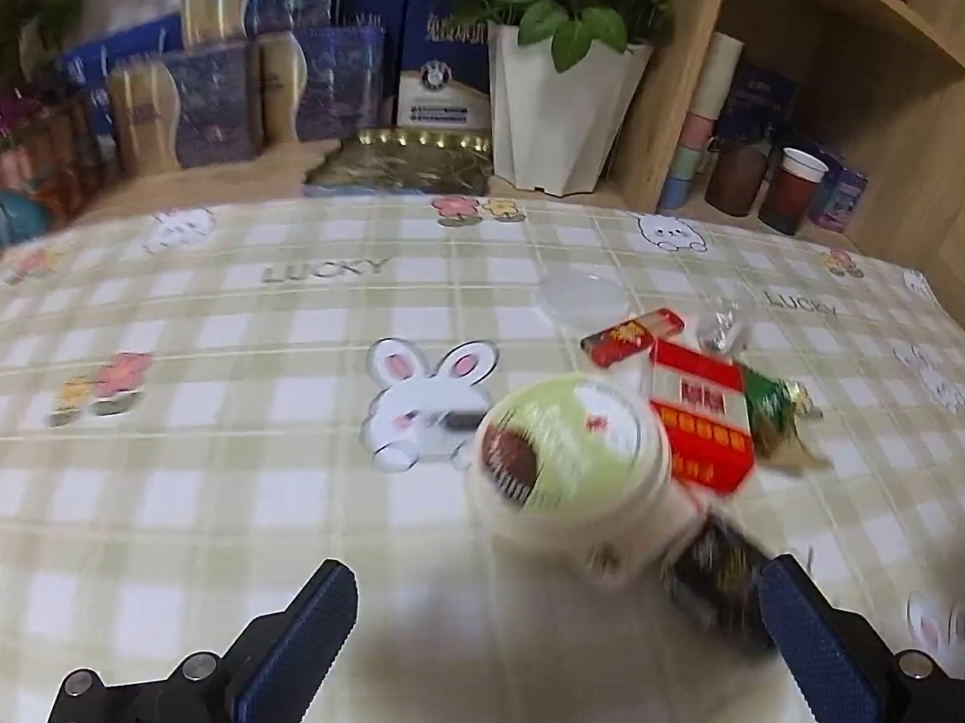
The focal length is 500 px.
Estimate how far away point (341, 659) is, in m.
0.17
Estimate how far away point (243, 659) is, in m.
0.07
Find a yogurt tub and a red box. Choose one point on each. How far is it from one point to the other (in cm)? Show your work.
Yogurt tub: at (568, 480), depth ≈ 20.1 cm
Red box: at (696, 395), depth ≈ 25.5 cm
Gap across the image ≈ 7.7 cm
Depth gap = 25.5 - 20.1 = 5.4 cm
Straight-line distance = √(gap across the image² + depth gap²) = √(7.7² + 5.4²) = 9.4 cm
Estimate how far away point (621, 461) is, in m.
0.20
